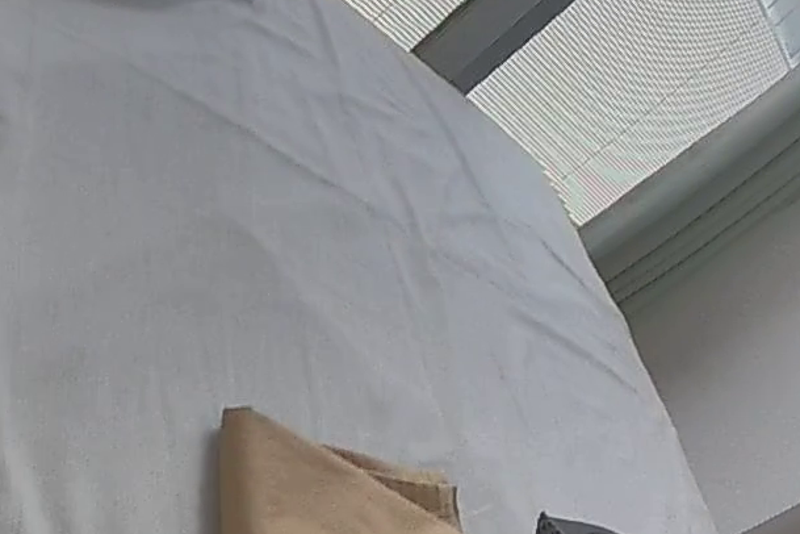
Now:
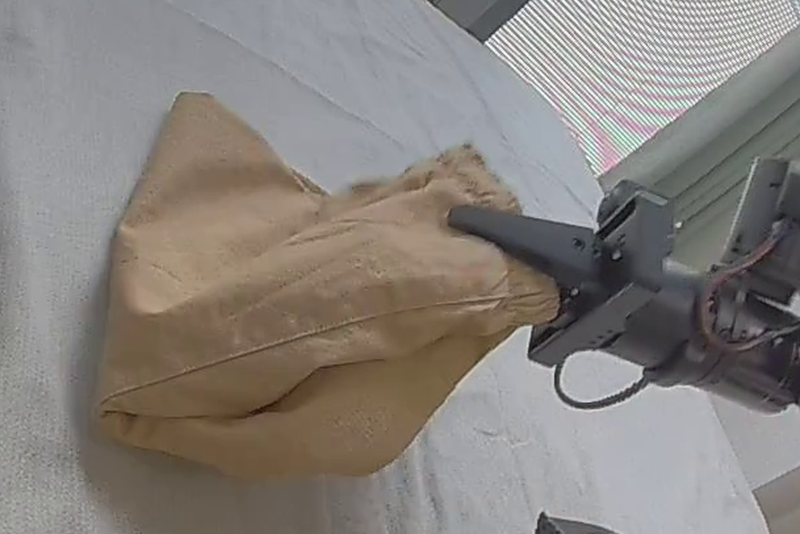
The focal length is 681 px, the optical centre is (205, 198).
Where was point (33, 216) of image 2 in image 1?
out of view
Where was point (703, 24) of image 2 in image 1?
[685, 77]
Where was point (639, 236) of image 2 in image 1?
moved
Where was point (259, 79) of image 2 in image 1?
[231, 146]
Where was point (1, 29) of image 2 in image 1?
out of view
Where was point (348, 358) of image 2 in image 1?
moved
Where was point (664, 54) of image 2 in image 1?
[646, 107]
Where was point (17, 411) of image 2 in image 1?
out of view
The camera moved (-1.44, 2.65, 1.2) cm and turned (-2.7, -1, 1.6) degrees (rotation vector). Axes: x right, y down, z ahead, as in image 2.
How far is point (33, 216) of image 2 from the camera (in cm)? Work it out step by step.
Match in image 1: out of view, so can't triangulate
Depth ≈ 31.5 cm
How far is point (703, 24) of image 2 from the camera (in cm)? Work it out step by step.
Match in image 1: (685, 77)
Lens distortion: too large to triangulate
Depth ≈ 142.7 cm
